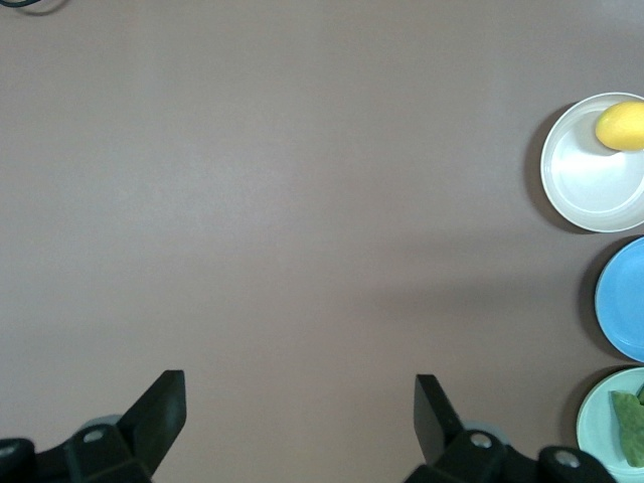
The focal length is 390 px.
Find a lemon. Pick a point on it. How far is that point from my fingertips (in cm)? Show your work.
Where the fingertips would meet: at (300, 393), depth ~ 16.4 cm
Lemon: at (621, 125), depth ~ 51.7 cm
Forward = object depth - fingertip depth = 51.7 - 16.4 = 35.3 cm
Right of the fingertips ~ 40.7 cm
Down from the fingertips ~ -22.4 cm
Straight-line distance = sqrt(forward**2 + right**2 + down**2) = sqrt(35.3**2 + 40.7**2 + (-22.4)**2) = 58.3 cm
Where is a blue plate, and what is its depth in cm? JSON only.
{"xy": [623, 301], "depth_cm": 57.9}
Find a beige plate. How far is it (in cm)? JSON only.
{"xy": [589, 181], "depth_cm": 57.1}
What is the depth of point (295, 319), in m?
0.604
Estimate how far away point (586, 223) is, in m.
0.570
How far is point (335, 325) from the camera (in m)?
0.603
